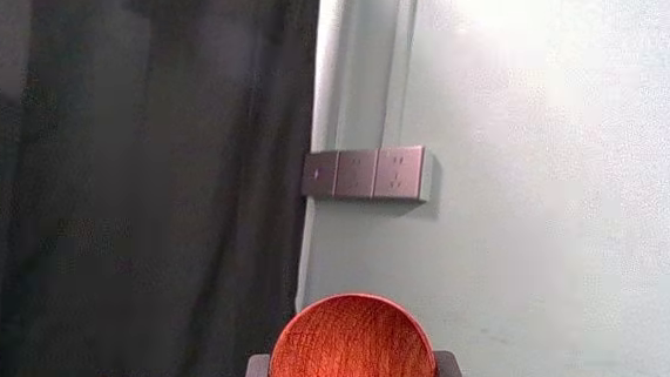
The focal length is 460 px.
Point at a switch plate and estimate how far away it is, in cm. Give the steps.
Location: (356, 175)
Edges: (353, 197), (358, 151)
Apparent size = sqrt((358 - 353)^2 + (197 - 151)^2) = 46 px
Physical size: about 8.6 cm
Distance from the camera = focal length * physical size / apparent size = 460 * 8.6 / 46 = 86.0 cm
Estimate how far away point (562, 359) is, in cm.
61.5
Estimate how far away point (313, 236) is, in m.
0.933
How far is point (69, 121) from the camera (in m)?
0.726
